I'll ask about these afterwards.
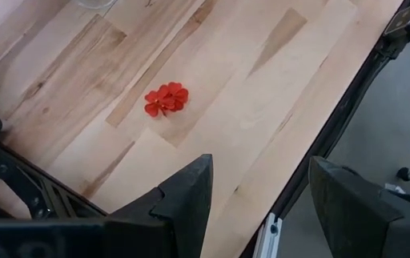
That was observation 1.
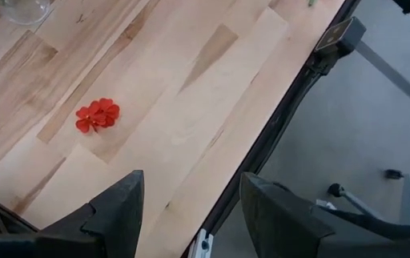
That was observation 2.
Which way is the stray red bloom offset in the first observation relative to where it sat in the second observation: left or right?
right

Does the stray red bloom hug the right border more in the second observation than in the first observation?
no

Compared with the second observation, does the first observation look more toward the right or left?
left

